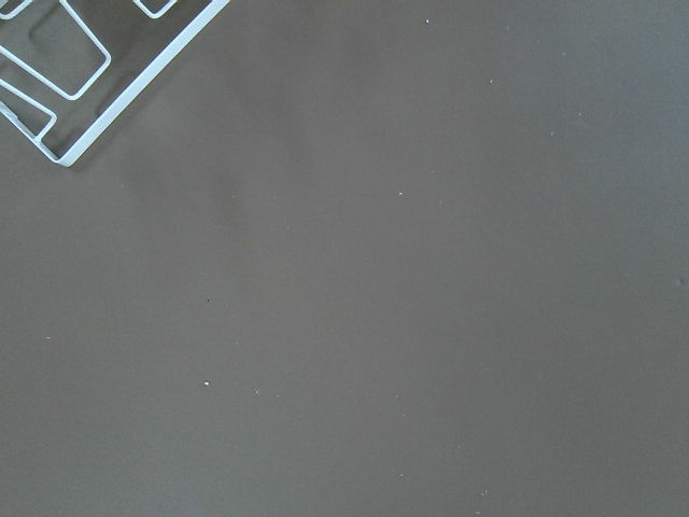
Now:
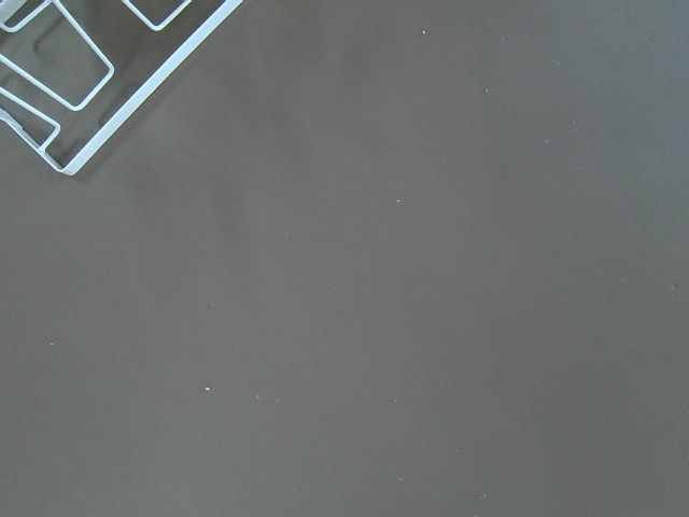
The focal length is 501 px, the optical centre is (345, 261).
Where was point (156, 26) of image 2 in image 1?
[154, 13]
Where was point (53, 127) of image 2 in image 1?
[49, 117]
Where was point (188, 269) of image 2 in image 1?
[187, 262]
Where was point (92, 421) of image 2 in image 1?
[89, 416]
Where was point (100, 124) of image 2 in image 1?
[97, 114]
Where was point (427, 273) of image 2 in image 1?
[430, 267]
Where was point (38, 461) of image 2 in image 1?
[35, 455]
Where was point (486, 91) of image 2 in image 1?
[490, 81]
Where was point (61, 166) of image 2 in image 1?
[58, 157]
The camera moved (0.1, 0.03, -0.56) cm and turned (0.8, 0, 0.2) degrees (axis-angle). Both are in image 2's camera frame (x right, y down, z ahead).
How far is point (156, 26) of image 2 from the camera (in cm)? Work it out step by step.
In image 1: (154, 13)
Lens distortion: small
Without the rotation = (154, 13) rotated by (-0.8, 0, -0.2) degrees = (154, 22)
Parallax in y = 22 − 26 = -4 px, too small to triangulate
Depth by eye ≈ 38.5 cm
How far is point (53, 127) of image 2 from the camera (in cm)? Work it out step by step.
In image 1: (49, 117)
Lens distortion: small
Without the rotation = (49, 117) rotated by (-0.8, 0, -0.2) degrees = (50, 126)
Parallax in x = 50 − 53 = -3 px, too small to triangulate
Depth by eye ≈ 38.6 cm
